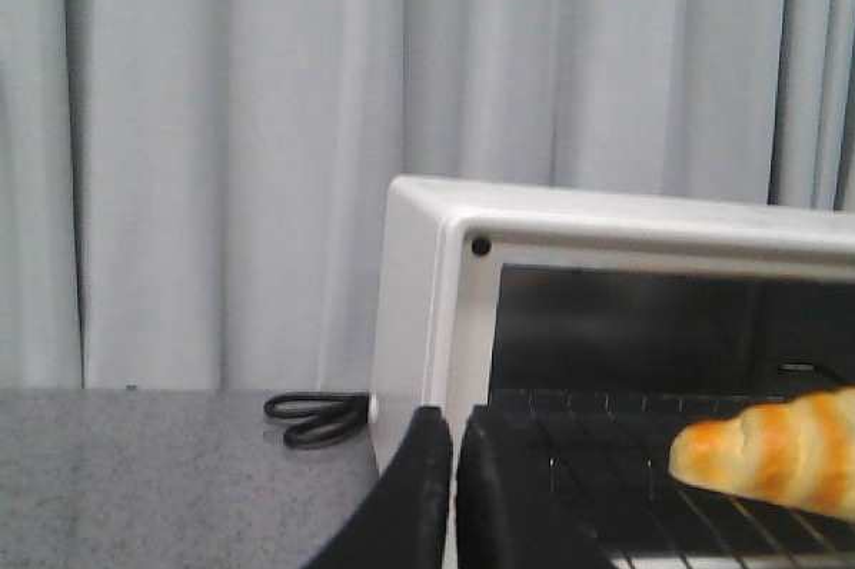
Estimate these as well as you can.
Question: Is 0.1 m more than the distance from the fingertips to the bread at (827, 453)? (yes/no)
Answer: no

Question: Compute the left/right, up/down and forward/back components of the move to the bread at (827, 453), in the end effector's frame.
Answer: 0.161 m to the right / 0.115 m down / 0.158 m forward

